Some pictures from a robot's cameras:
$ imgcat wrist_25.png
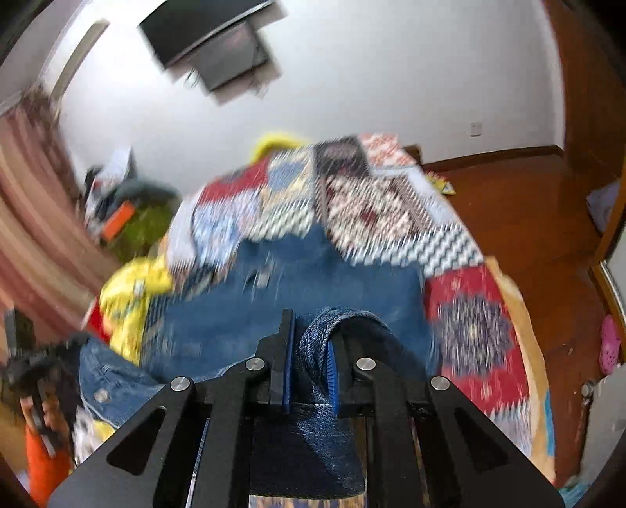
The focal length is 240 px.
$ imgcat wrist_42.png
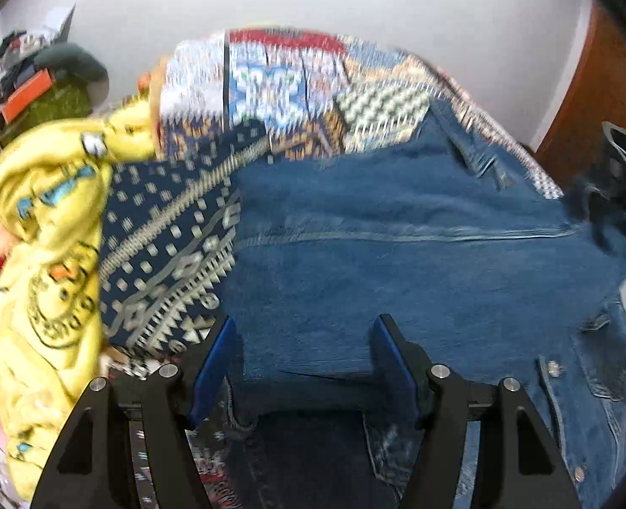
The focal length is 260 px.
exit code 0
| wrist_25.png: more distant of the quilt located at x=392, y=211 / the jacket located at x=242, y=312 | The quilt |
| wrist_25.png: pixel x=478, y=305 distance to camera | 25.9 cm |
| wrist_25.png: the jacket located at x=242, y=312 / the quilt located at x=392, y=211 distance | 37.2 cm |
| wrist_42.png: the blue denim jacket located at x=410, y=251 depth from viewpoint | 17.0 cm |
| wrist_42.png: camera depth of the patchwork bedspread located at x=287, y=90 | 35.6 cm |
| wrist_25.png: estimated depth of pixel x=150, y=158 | 132.2 cm |
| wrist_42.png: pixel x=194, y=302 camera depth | 16.0 cm |
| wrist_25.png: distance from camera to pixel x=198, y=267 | 63.7 cm |
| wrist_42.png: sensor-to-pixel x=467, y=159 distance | 21.9 cm |
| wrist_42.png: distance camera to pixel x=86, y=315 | 16.6 cm |
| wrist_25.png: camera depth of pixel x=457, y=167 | 125.8 cm |
